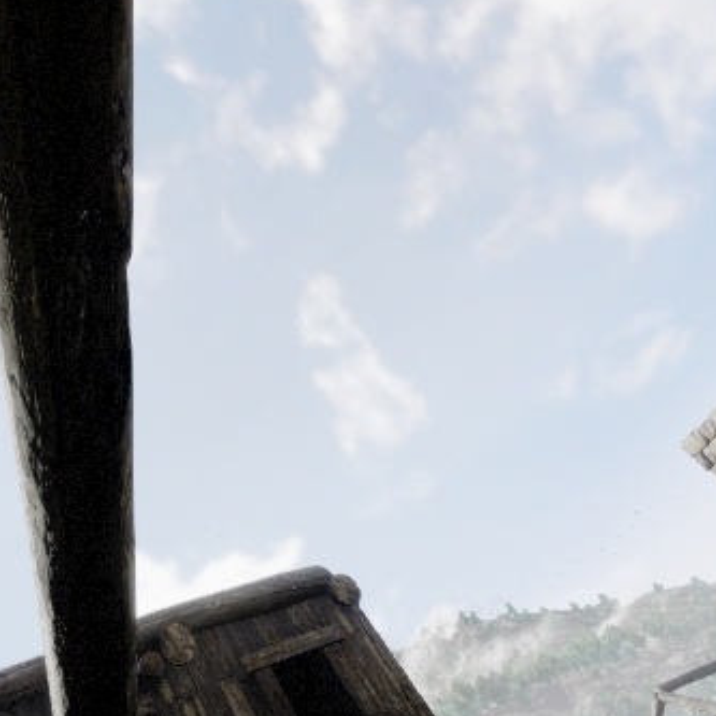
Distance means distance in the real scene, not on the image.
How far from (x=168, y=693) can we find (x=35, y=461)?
5427 mm

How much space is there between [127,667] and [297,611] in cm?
501

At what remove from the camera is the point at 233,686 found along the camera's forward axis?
6.96 meters

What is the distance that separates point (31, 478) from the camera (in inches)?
93.0

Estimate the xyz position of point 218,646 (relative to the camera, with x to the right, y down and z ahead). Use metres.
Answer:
(-1.58, 3.22, 7.28)

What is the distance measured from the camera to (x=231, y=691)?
6920 mm

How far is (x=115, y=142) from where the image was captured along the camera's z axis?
184 cm

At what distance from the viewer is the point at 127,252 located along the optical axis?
7.05 feet

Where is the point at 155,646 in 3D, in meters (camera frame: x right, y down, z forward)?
(-2.21, 3.12, 6.99)

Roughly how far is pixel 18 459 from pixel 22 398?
336 millimetres

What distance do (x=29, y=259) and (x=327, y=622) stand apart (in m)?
7.14

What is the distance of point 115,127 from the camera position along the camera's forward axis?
5.98 ft

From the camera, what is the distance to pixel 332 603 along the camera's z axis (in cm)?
831

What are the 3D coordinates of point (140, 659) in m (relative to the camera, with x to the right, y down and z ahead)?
(-2.31, 3.18, 6.78)

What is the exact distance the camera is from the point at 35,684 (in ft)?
20.3

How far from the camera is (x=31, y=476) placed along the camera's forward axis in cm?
235

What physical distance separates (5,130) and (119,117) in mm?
298
